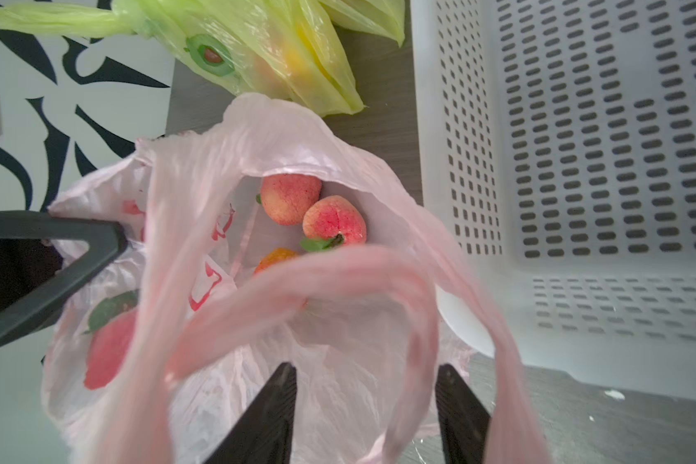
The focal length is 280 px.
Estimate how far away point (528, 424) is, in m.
0.062
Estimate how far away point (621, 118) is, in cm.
20.4
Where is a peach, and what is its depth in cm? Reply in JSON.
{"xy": [331, 218], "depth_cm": 25.7}
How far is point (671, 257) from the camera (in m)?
0.183
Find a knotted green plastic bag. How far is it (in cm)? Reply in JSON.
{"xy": [243, 24], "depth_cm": 24.0}
